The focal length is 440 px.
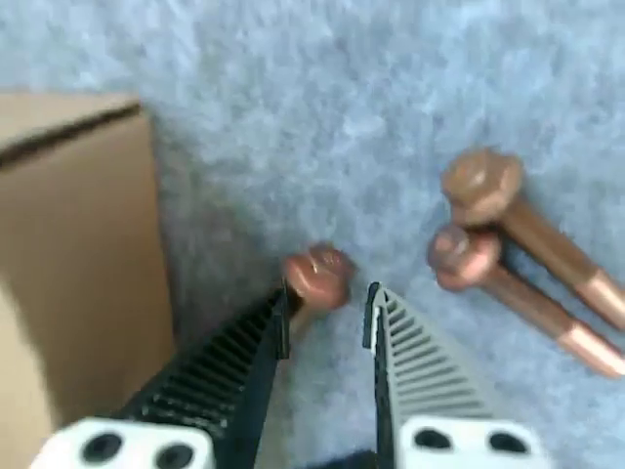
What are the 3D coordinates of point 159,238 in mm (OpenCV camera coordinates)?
(-37, 2, 113)

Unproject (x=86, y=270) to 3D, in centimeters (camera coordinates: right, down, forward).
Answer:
(-4.1, 0.8, 8.3)

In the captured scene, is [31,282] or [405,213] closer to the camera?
[31,282]

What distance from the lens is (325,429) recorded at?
0.144 meters

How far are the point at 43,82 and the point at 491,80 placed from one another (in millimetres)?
99

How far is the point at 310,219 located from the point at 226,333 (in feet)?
0.112

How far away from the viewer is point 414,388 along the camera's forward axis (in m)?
0.087

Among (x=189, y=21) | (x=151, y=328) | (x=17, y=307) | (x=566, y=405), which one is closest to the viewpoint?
(x=17, y=307)

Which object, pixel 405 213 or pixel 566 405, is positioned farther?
pixel 566 405

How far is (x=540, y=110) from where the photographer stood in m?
0.102

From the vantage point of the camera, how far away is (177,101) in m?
0.099

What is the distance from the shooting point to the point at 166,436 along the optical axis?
7.2 centimetres

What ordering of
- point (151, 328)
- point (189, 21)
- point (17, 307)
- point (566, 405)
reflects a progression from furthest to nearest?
point (566, 405)
point (151, 328)
point (189, 21)
point (17, 307)

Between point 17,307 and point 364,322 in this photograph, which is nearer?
point 17,307

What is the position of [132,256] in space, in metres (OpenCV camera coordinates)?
(-0.039, 0.006, 0.100)

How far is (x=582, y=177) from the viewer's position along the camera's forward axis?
0.109 meters

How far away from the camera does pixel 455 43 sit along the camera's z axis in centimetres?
9.5

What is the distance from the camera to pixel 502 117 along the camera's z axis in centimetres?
10.2

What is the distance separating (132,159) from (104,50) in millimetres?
23

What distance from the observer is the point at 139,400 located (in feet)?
0.279

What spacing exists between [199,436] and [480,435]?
0.152 ft

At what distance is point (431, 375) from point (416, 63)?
2.59 inches

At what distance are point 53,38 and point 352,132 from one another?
0.219ft
